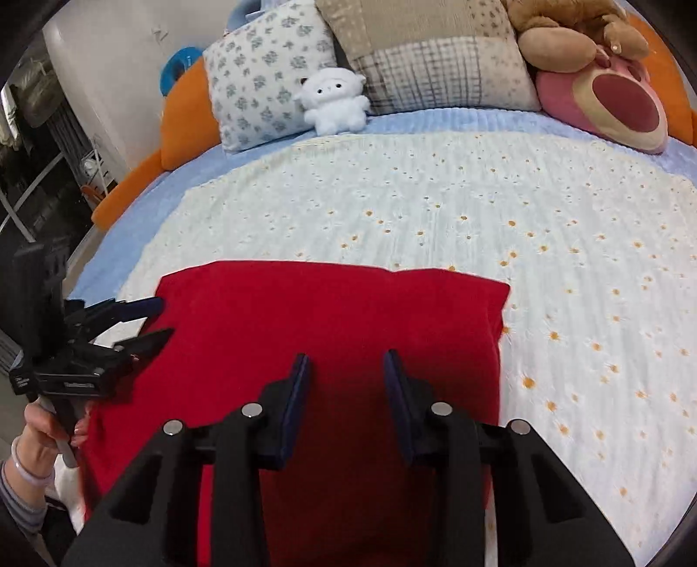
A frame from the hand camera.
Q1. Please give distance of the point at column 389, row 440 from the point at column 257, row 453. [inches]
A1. 2.4 inches

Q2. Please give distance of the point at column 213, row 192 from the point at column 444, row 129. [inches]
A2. 17.7 inches

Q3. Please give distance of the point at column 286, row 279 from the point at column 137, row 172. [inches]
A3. 46.6 inches

